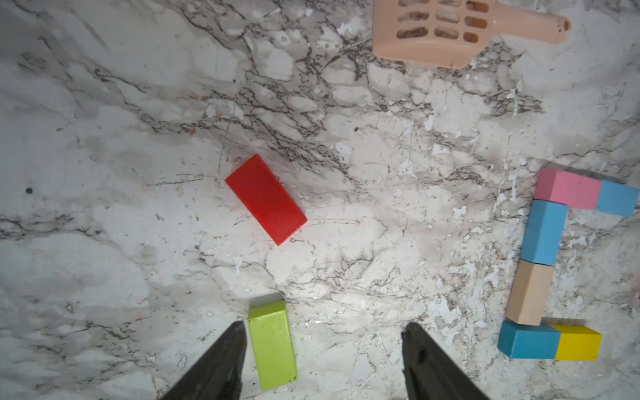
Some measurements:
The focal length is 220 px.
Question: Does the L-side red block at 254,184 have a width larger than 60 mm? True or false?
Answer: False.

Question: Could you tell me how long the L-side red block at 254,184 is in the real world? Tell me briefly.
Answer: That's around 60 mm.

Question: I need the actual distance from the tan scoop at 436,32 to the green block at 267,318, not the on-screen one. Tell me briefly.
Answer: Close to 247 mm.

